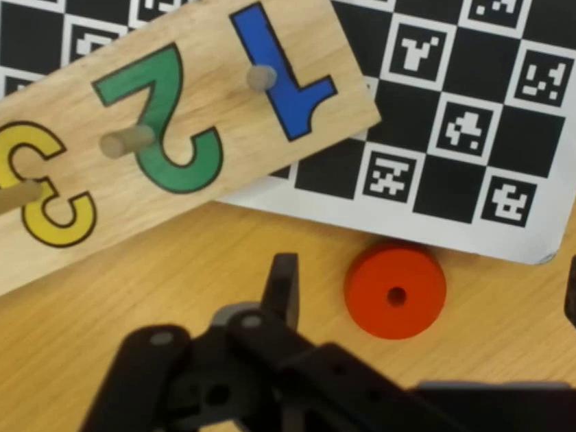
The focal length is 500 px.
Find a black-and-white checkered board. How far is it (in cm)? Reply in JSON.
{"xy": [473, 25], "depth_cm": 15.3}
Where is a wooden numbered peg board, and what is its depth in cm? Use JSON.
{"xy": [162, 81], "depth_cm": 14.6}
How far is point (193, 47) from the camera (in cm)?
14.4
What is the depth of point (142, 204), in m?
0.157
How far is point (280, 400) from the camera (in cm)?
9.7
